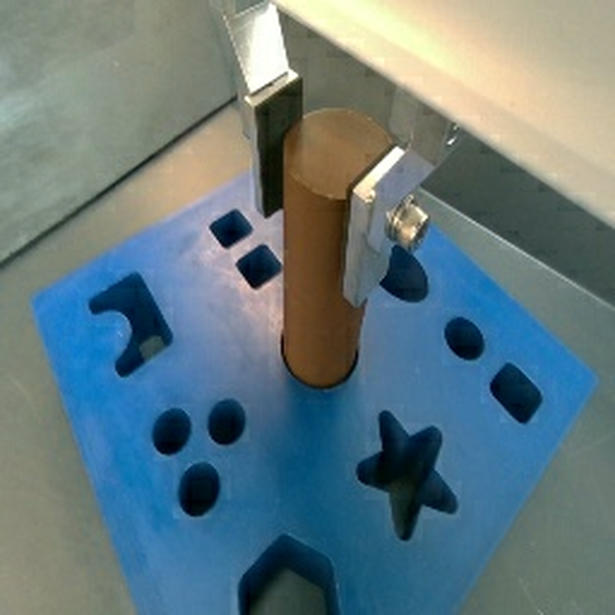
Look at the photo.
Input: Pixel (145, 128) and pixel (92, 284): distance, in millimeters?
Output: About 185 millimeters
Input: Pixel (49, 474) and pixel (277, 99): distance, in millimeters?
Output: About 209 millimeters
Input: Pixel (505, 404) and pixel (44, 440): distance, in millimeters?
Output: About 277 millimeters
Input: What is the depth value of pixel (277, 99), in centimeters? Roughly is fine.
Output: About 13 centimeters
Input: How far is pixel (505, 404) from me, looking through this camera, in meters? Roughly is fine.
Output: About 0.22 meters
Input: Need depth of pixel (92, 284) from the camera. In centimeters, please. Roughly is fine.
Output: About 22 centimeters
